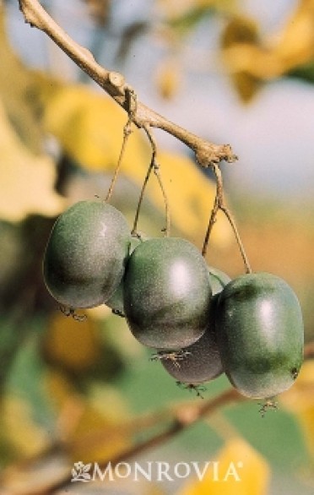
- The dark spotted fruit located at column 260, row 334 is bigger or the cluster of green fruit located at column 177, row 302 is bigger?
= cluster of green fruit
- Can you tell how far the cluster of green fruit located at column 177, row 302 is from the camera, in meters? Leave out the unit.
= 0.289
- Can you measure the cluster of green fruit located at column 177, row 302 to the dark spotted fruit located at column 260, row 334, in meters? Leave out the unit.
= 0.019
